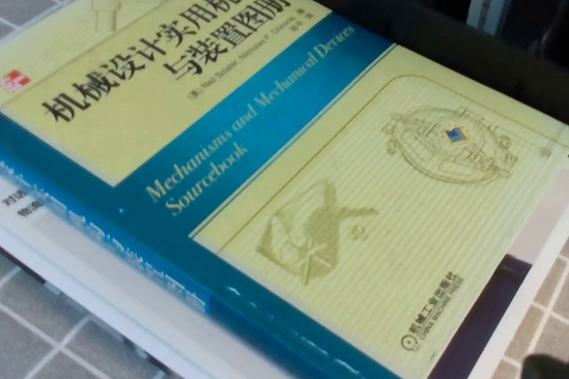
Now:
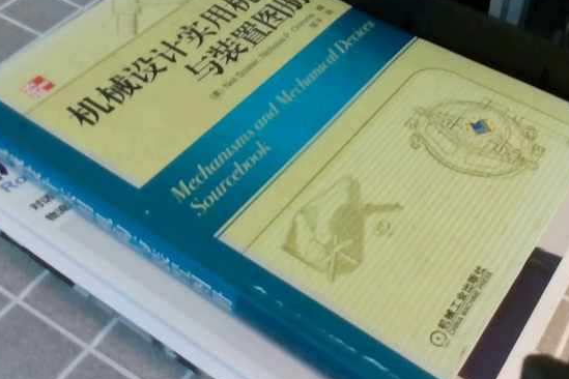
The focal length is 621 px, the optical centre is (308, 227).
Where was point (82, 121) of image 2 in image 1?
[57, 117]
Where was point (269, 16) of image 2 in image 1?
[250, 17]
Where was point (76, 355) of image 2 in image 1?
[46, 353]
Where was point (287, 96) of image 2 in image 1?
[266, 99]
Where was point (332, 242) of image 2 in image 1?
[306, 245]
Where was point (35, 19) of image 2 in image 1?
[13, 12]
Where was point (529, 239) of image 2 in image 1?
[500, 246]
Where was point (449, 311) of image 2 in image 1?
[420, 315]
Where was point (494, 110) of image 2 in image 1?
[470, 118]
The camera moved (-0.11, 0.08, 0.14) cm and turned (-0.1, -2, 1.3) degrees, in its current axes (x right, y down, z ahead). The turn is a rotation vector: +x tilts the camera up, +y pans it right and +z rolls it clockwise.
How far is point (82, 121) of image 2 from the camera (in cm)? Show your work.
Same point in image 1: (57, 117)
Lens distortion: small
With the camera's turn undone = (57, 117) rotated by (0.1, 2, -1.3) degrees = (79, 123)
Parallax in x = 79 - 82 = -3 px, too small to triangulate
Depth ~ 29.4 cm
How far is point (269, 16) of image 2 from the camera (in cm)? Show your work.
Same point in image 1: (250, 17)
Lens distortion: small
With the camera's turn undone = (250, 17) rotated by (0.1, 2, -1.3) degrees = (267, 17)
Parallax in x = 267 - 269 = -2 px, too small to triangulate
Depth ~ 34.9 cm
